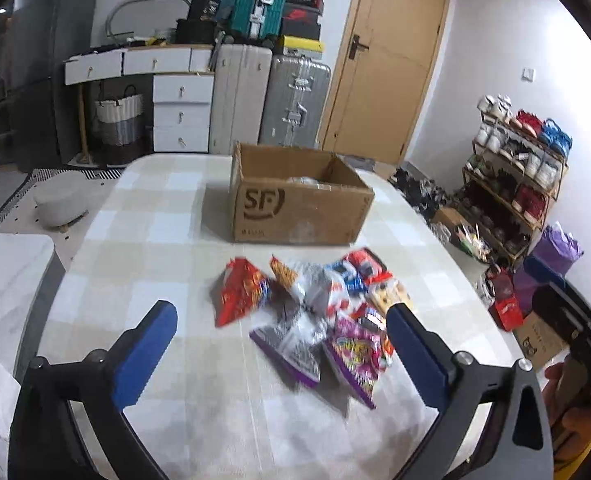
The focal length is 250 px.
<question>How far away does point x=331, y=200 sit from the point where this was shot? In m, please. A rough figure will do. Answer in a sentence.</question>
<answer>That's 0.40 m.</answer>
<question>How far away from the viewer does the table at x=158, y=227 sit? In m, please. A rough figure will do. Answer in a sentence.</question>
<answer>I'd estimate 0.39 m.</answer>
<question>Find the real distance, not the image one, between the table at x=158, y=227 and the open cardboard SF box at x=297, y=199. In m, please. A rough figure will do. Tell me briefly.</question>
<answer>Around 0.24 m, point to point.</answer>
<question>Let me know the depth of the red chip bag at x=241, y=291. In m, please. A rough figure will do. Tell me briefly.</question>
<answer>0.31 m from the camera.</answer>
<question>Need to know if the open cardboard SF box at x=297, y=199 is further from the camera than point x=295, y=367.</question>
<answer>Yes</answer>
